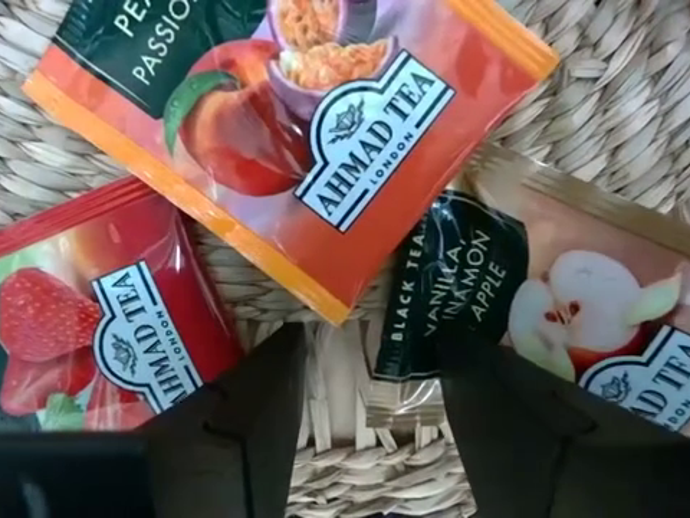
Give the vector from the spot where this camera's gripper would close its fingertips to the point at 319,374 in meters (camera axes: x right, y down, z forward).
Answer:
(-0.012, 0.004, -0.013)

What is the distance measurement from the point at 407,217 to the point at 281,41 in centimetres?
3.6

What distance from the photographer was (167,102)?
0.255ft

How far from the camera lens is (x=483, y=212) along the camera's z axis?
0.296 feet

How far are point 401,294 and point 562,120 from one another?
4.5cm

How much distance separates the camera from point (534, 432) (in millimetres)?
65

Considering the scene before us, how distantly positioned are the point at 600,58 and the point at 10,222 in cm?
11.4

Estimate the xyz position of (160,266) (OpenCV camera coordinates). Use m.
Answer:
(-0.035, 0.001, 0.087)

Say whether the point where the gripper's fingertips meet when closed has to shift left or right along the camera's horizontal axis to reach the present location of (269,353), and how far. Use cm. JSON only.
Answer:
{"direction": "left", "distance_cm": 2.1}

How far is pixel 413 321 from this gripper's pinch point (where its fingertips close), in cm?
1.8

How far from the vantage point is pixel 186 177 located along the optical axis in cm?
8.0

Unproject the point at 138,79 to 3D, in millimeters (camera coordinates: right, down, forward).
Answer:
(-35, -30, 77)

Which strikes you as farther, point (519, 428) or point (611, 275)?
point (611, 275)

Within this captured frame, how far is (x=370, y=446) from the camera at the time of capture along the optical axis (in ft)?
0.33

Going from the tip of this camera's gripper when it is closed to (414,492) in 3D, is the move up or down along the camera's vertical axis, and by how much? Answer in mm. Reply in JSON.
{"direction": "down", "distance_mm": 32}

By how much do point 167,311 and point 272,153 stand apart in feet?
0.12

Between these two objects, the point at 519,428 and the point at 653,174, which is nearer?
the point at 519,428

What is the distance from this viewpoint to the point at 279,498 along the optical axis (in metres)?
0.08

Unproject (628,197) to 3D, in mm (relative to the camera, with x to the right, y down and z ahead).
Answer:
(56, -12, 93)

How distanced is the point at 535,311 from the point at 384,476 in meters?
0.05

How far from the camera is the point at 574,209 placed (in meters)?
0.09

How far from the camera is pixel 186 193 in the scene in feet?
0.27

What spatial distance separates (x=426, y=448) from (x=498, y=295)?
36mm

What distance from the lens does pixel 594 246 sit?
3.67 inches
